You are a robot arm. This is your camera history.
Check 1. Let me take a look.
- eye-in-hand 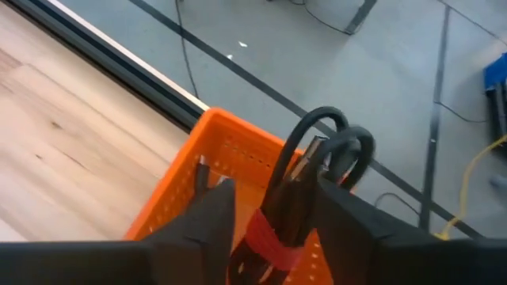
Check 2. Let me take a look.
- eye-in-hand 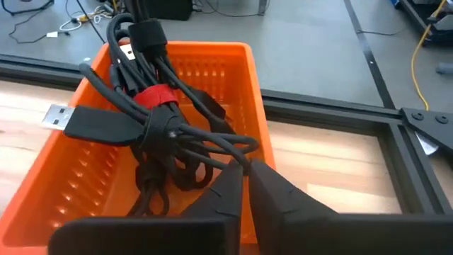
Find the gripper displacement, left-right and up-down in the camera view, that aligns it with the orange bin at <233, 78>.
left 3 millimeters; up 28 millimeters
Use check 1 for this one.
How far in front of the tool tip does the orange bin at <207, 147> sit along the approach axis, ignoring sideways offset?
79 millimeters
